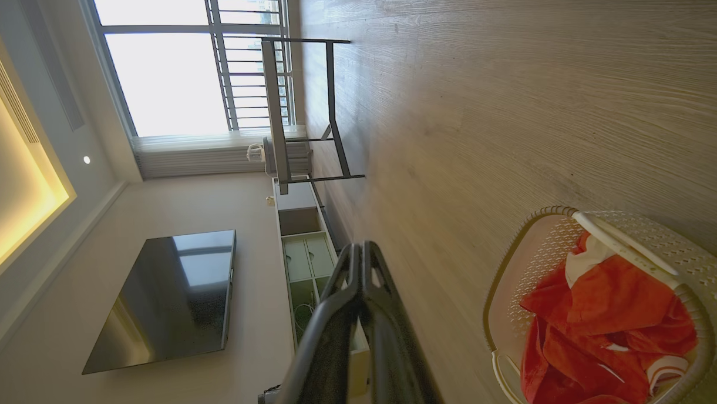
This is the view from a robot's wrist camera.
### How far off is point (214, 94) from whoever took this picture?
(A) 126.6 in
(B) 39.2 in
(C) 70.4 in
(A) 126.6 in

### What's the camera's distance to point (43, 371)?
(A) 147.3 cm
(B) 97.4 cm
(A) 147.3 cm

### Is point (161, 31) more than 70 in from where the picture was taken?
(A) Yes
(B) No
(A) Yes

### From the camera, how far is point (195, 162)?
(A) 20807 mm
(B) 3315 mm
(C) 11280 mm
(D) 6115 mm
(B) 3315 mm

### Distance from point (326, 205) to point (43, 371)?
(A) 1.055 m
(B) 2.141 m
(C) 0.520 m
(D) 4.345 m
(B) 2.141 m

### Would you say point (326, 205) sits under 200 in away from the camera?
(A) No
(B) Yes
(B) Yes

